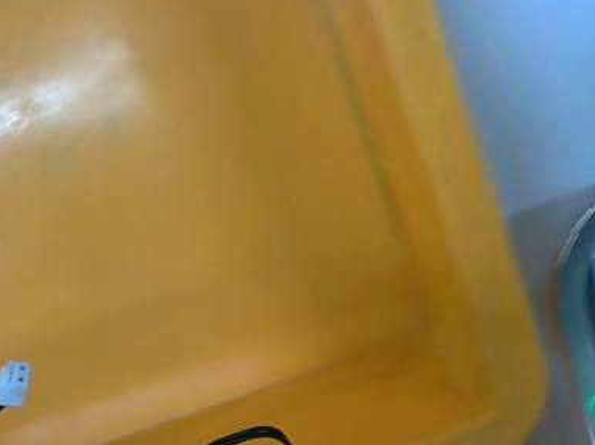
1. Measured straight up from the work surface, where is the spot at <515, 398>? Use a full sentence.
The spot at <515, 398> is 7 centimetres above the work surface.
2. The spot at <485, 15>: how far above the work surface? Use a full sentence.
Measured up from the work surface, the spot at <485, 15> is at 0 centimetres.
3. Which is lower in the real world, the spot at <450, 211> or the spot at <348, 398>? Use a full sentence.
The one that's lower is the spot at <348, 398>.
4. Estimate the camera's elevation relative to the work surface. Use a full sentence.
The lens's height over the work surface is 24 centimetres.
